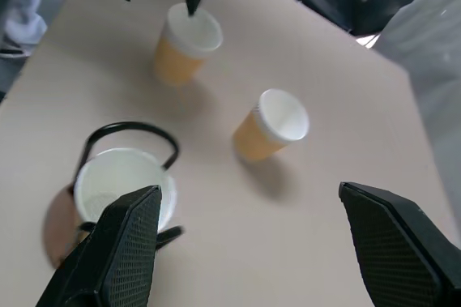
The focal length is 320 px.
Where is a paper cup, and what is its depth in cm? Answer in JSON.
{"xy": [189, 39], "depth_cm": 37.1}
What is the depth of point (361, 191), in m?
0.09
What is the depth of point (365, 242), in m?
0.09
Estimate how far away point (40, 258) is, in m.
0.26
